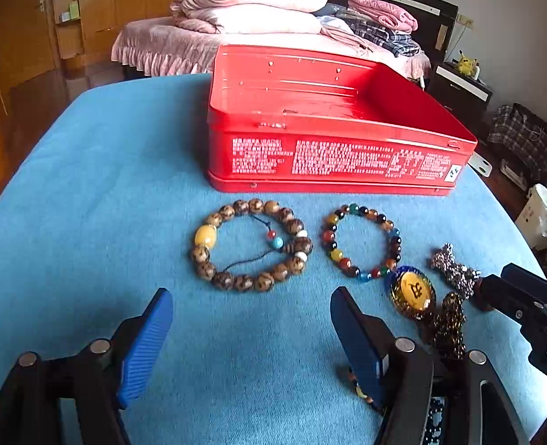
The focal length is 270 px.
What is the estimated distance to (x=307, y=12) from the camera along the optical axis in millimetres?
1102

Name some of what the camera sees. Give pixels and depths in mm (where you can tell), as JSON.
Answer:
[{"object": "silver bead chain", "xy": [454, 270]}, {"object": "brown bead bracelet", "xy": [206, 235]}, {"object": "multi-coloured bead bracelet", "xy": [336, 255]}, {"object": "open red tin box", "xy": [332, 156], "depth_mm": 196}, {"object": "blue-covered table", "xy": [96, 205], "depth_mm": 185}, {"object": "yellow oval pendant", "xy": [414, 293], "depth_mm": 157}]

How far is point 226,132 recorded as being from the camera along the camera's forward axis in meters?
0.171

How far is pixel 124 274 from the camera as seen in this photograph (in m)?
0.151

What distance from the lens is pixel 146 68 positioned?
4.194 feet

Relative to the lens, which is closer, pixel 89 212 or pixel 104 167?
pixel 89 212

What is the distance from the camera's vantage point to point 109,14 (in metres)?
1.965

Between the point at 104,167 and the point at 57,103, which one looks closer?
the point at 104,167

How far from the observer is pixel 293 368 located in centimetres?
12.8

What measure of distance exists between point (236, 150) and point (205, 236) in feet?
0.205

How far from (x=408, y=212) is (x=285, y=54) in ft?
0.880

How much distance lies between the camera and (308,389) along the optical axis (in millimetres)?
121

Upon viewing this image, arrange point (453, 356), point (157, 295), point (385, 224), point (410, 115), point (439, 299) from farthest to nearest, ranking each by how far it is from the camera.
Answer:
point (410, 115)
point (385, 224)
point (439, 299)
point (453, 356)
point (157, 295)

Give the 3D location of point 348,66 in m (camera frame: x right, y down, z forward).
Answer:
(0.116, -0.231, 0.351)

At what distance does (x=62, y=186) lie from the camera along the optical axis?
0.194 metres

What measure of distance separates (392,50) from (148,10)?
2.734m

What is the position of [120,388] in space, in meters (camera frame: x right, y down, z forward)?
(-0.041, 0.046, 0.057)

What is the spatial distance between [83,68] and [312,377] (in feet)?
11.637
